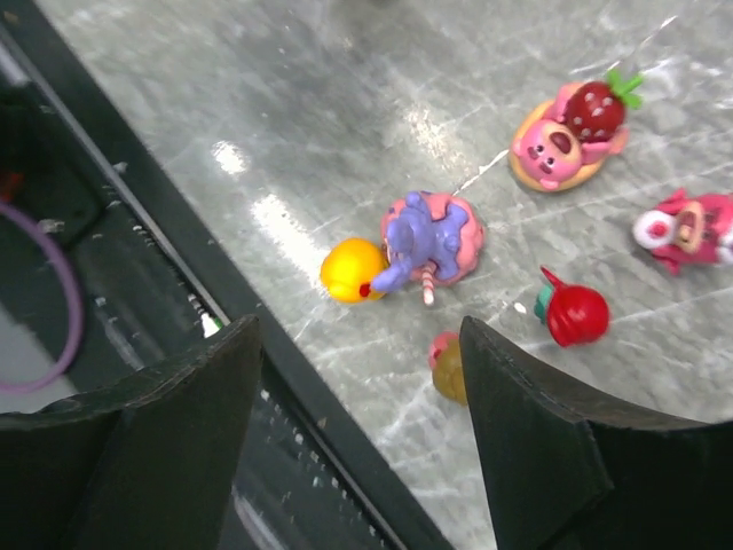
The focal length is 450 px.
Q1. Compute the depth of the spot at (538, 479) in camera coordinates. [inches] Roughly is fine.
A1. 3 in

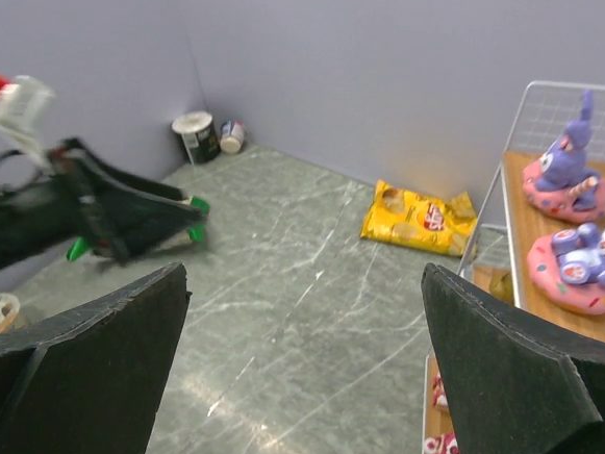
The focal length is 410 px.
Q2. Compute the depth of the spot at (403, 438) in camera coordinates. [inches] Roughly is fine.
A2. 23 in

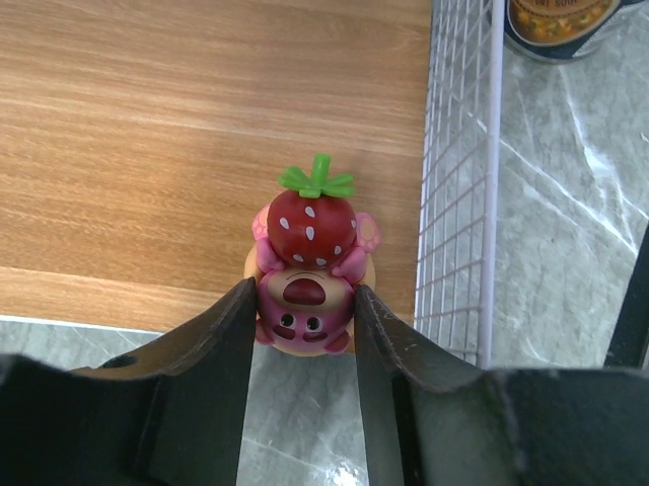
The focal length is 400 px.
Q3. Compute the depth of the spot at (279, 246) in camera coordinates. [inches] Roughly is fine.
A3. 5 in

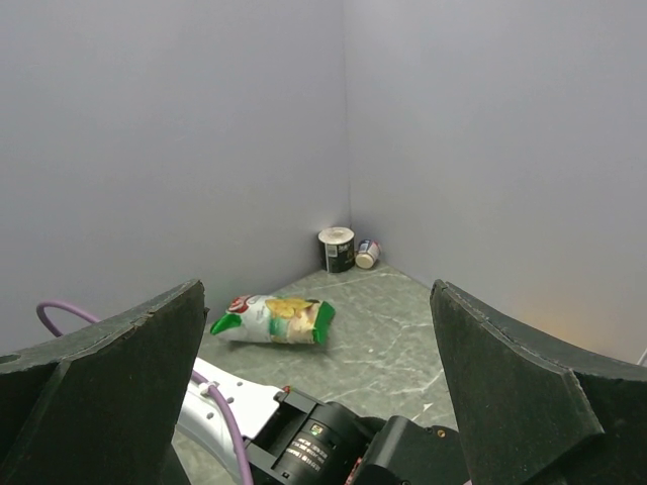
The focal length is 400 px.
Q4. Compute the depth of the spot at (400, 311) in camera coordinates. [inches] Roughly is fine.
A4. 40 in

